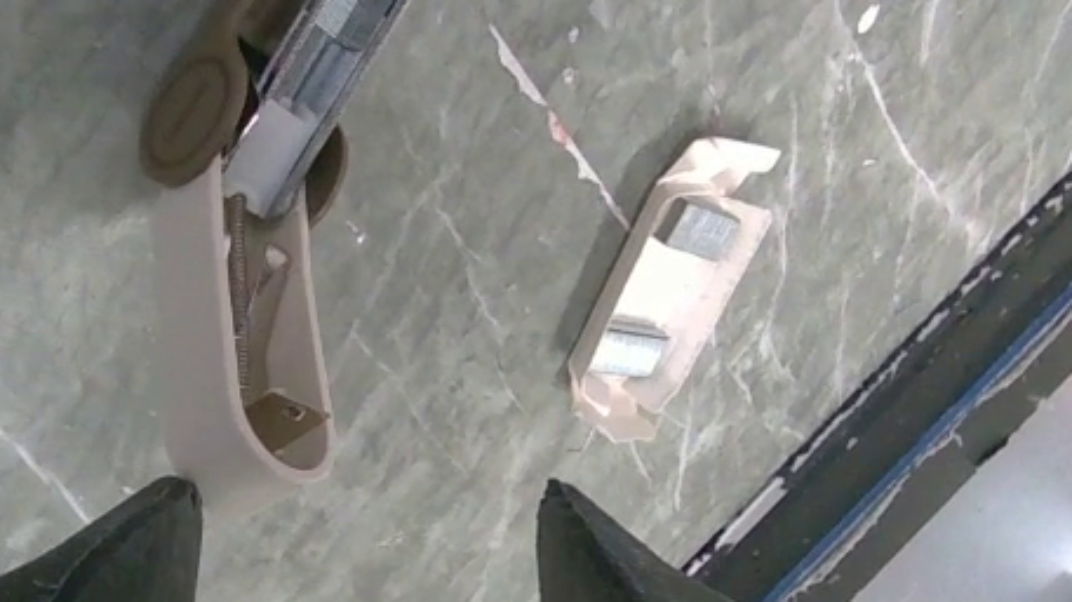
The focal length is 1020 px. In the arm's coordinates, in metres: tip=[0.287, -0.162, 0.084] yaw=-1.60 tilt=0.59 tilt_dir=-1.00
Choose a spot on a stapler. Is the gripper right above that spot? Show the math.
Stapler: at (238, 135)
Spot straight below the gripper: (308, 425)
Offset right in the picture ≈ 0.003 m
Offset up in the picture ≈ 0.038 m
Picture right, in the arm's axes = (cos(yaw), sin(yaw)) = (cos(-1.60), sin(-1.60)) = (-0.029, -1.000)
Picture up, in the arm's axes = (-sin(yaw), cos(yaw)) = (1.000, -0.029)
Move = offset right * picture right + offset up * picture up = 0.003 * (-0.029, -1.000) + 0.038 * (1.000, -0.029) = (0.038, -0.004) m
New position = tip + move = (0.287, -0.162) + (0.038, -0.004) = (0.325, -0.166) m
Distance to move = sqrt(0.038^2 + (-0.004)^2) = 0.038 m
Lined up (within 0.02 m)? 0.038 >= 0.02, so no
